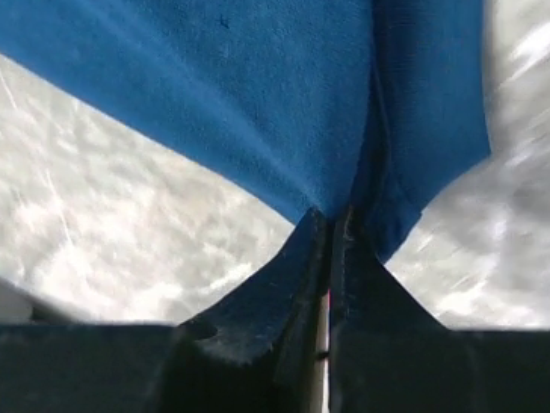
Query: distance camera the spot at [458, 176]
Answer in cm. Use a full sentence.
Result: The range from the camera to the spot at [458, 176] is 14.4 centimeters.
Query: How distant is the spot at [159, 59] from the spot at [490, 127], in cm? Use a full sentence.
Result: The direct distance between the spot at [490, 127] and the spot at [159, 59] works out to 8.8 centimeters.
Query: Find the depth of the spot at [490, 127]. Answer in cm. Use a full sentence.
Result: Along the camera's viewing axis, the spot at [490, 127] is 13.0 centimeters out.
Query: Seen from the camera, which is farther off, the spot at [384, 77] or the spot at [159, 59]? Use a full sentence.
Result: Between the spot at [384, 77] and the spot at [159, 59], the one lying at greater depth is the spot at [159, 59].
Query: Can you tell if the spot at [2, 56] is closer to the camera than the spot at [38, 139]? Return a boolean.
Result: True
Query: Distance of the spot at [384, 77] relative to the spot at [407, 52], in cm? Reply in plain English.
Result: Straight-line distance, the spot at [407, 52] to the spot at [384, 77]: 0.9 centimeters.
